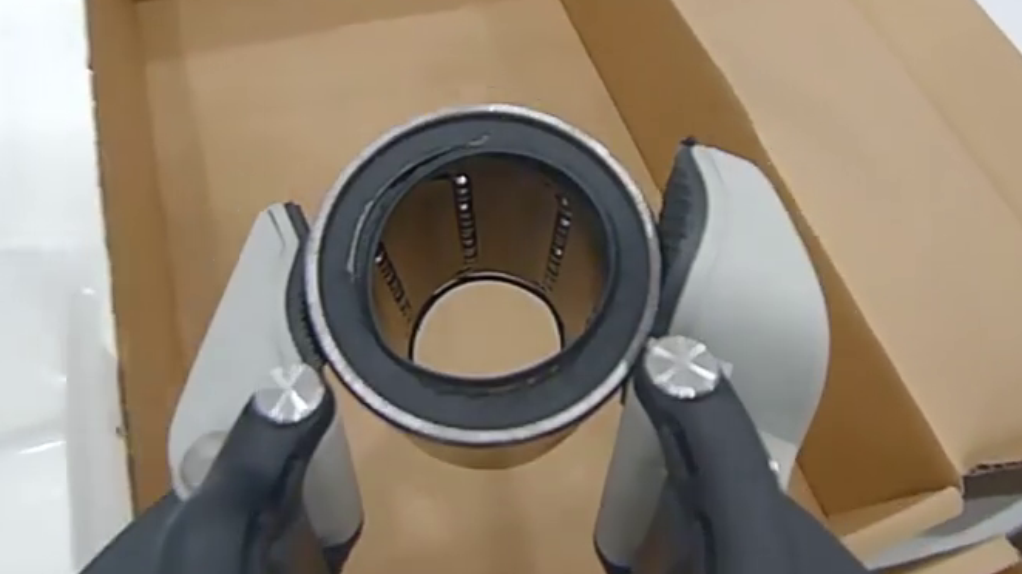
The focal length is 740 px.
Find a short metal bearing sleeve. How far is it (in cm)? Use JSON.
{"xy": [491, 411], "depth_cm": 9.9}
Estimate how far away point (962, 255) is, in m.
0.291
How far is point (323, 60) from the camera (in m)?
0.339
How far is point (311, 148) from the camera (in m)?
0.314
